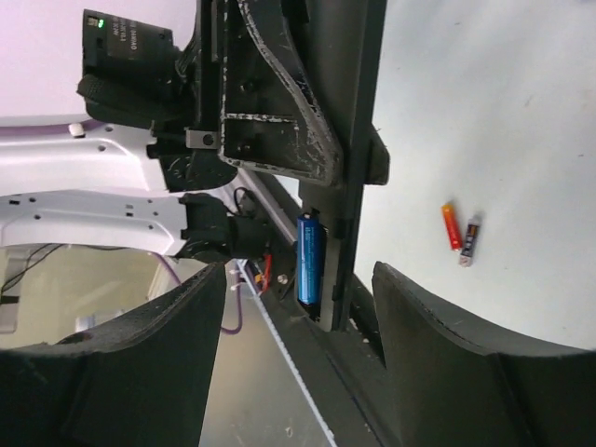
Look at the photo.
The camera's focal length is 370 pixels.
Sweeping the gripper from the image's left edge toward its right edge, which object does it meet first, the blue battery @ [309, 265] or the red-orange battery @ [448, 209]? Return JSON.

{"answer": "the blue battery"}

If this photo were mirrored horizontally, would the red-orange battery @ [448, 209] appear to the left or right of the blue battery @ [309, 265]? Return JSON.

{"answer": "left"}

